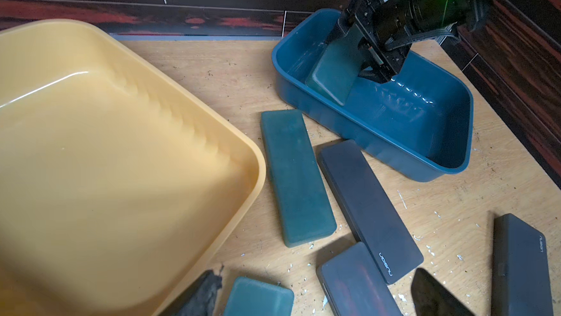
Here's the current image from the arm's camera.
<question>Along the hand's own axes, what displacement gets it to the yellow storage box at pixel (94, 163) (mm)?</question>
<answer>Left: 262 millimetres / down: 35 millimetres / forward: 169 millimetres</answer>
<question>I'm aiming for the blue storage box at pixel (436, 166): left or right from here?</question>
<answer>Right</answer>
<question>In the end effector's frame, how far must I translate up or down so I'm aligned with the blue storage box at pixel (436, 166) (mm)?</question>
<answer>Down: 58 millimetres</answer>
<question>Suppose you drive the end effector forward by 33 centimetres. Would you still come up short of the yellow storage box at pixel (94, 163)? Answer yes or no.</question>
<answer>No</answer>
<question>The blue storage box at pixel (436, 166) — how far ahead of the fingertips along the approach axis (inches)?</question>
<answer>7.9 inches</answer>
